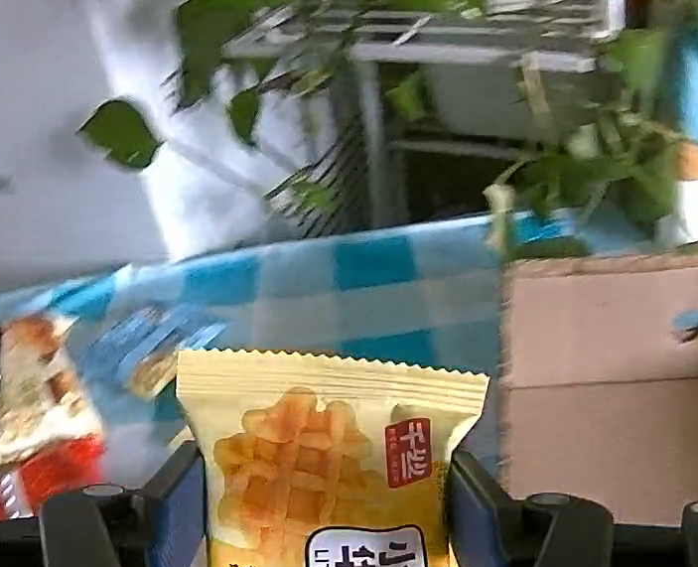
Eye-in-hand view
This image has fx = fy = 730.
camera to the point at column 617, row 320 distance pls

Roughly 13.6 inches

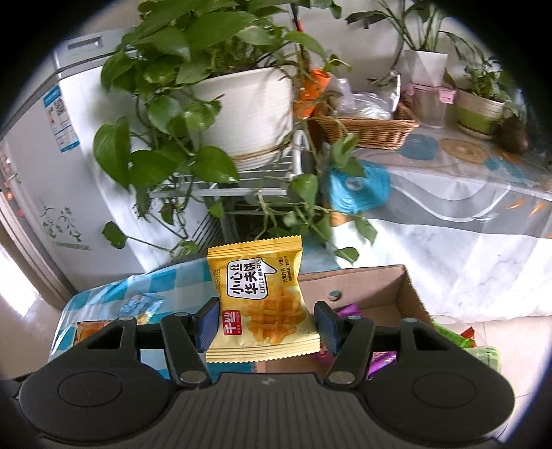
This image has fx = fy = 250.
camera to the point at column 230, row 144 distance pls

Roughly 13.2 inches

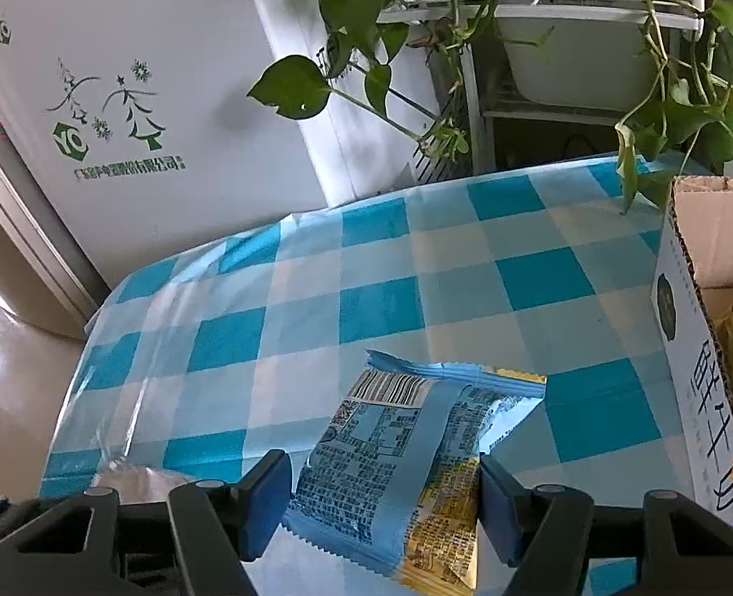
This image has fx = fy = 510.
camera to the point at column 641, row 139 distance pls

Roughly 12.6 inches

